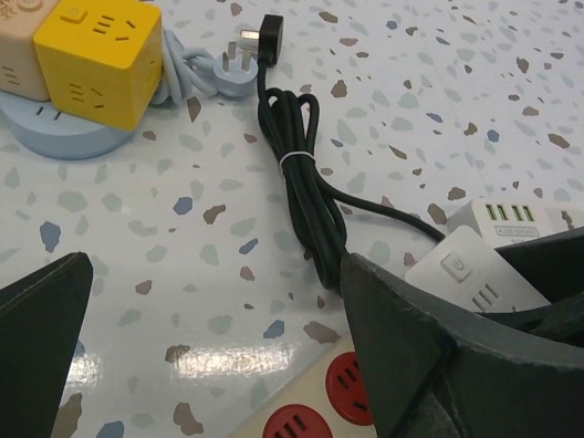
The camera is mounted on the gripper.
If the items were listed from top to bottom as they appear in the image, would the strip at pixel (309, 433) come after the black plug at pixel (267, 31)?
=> Yes
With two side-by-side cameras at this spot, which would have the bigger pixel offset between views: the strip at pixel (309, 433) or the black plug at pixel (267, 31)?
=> The strip
